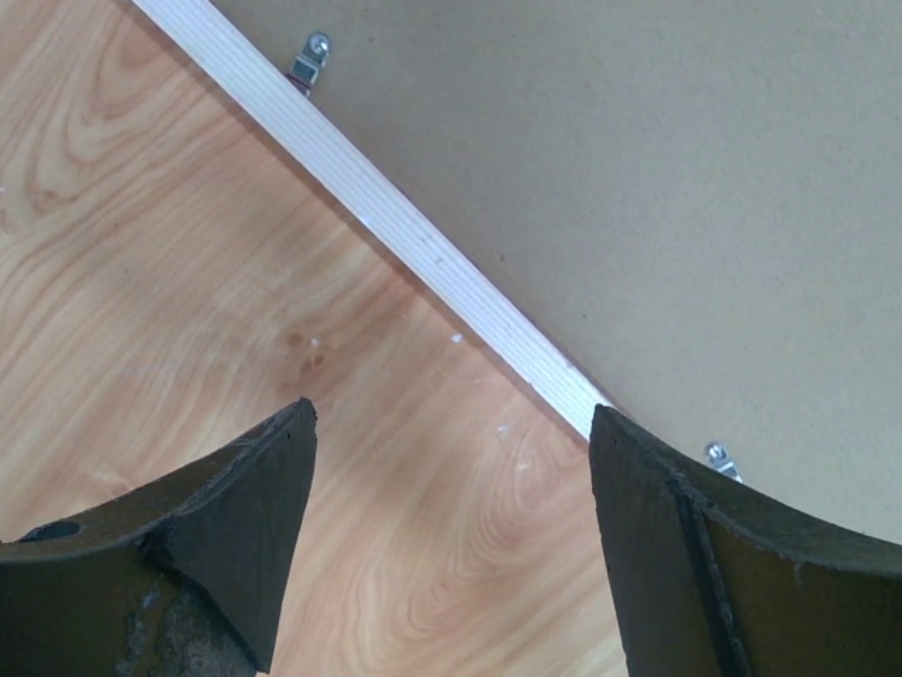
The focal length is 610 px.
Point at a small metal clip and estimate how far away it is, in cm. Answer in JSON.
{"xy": [314, 55], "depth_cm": 19.2}
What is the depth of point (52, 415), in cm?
22.0
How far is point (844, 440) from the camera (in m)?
0.25
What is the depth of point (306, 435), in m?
0.14
